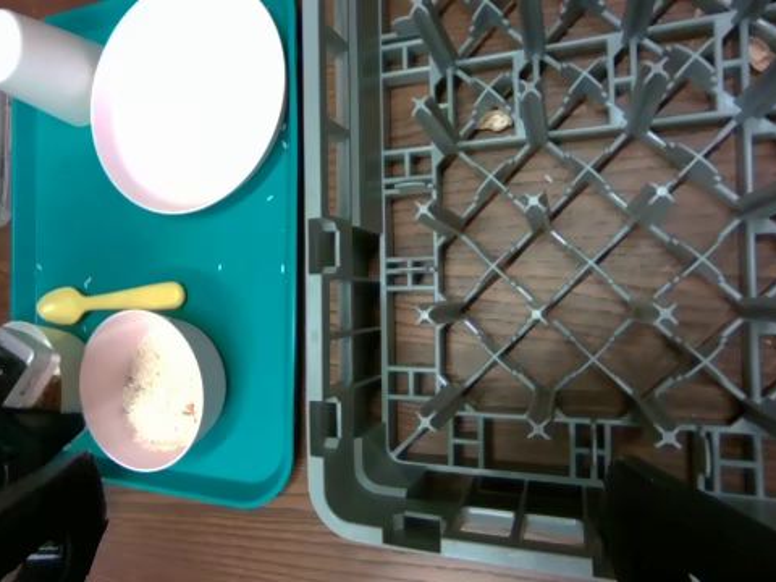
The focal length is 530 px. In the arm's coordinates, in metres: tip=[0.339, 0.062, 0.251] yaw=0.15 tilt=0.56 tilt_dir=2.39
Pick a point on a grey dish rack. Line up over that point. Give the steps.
Grey dish rack: pixel (372, 175)
Going straight down, the gripper lands at: (496, 347)
Offset right in the image ≈ -0.075 m
Offset up in the image ≈ 0.107 m
Image right, in the arm's axes = (cos(yaw), sin(yaw)) = (cos(0.15), sin(0.15)) = (0.989, 0.149)
Image up, in the arm's axes = (-sin(yaw), cos(yaw)) = (-0.149, 0.989)
Move = offset right × image right + offset up × image up = -0.075 × (0.989, 0.149) + 0.107 × (-0.149, 0.989) = (-0.090, 0.095) m
Target = tip + move = (0.339, 0.062) + (-0.090, 0.095) = (0.249, 0.157) m
Length of the move = √((-0.090)² + 0.095²) = 0.131 m
Lined up to begin with (within 0.02 m)? 0.131 ≥ 0.02, so no
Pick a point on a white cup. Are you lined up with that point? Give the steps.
White cup: pixel (34, 59)
Going straight down, the gripper lands at: (496, 347)
Offset right in the image ≈ -0.334 m
Offset up in the image ≈ 0.208 m
Image right, in the arm's axes = (cos(yaw), sin(yaw)) = (cos(0.15), sin(0.15)) = (0.989, 0.149)
Image up, in the arm's axes = (-sin(yaw), cos(yaw)) = (-0.149, 0.989)
Move = offset right × image right + offset up × image up = -0.334 × (0.989, 0.149) + 0.208 × (-0.149, 0.989) = (-0.361, 0.156) m
Target = tip + move = (0.339, 0.062) + (-0.361, 0.156) = (-0.022, 0.218) m
Length of the move = √((-0.361)² + 0.156²) = 0.393 m
Lined up (within 0.02 m)? 0.393 ≥ 0.02, so no
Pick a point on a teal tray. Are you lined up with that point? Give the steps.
Teal tray: pixel (91, 243)
Going straight down, the gripper lands at: (496, 347)
Offset right in the image ≈ -0.352 m
Offset up in the image ≈ 0.074 m
Image right, in the arm's axes = (cos(yaw), sin(yaw)) = (cos(0.15), sin(0.15)) = (0.989, 0.149)
Image up, in the arm's axes = (-sin(yaw), cos(yaw)) = (-0.149, 0.989)
Move = offset right × image right + offset up × image up = -0.352 × (0.989, 0.149) + 0.074 × (-0.149, 0.989) = (-0.359, 0.021) m
Target = tip + move = (0.339, 0.062) + (-0.359, 0.021) = (-0.020, 0.083) m
Length of the move = √((-0.359)² + 0.021²) = 0.360 m
Lined up (within 0.02 m)? 0.360 ≥ 0.02, so no
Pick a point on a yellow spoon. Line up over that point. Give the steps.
Yellow spoon: pixel (62, 306)
Going straight down, the gripper lands at: (496, 347)
Offset right in the image ≈ -0.367 m
Offset up in the image ≈ 0.018 m
Image right, in the arm's axes = (cos(yaw), sin(yaw)) = (cos(0.15), sin(0.15)) = (0.989, 0.149)
Image up, in the arm's axes = (-sin(yaw), cos(yaw)) = (-0.149, 0.989)
Move = offset right × image right + offset up × image up = -0.367 × (0.989, 0.149) + 0.018 × (-0.149, 0.989) = (-0.366, -0.037) m
Target = tip + move = (0.339, 0.062) + (-0.366, -0.037) = (-0.027, 0.025) m
Length of the move = √((-0.366)² + (-0.037)²) = 0.368 m
Lined up to begin with (within 0.02 m)? 0.368 ≥ 0.02, so no
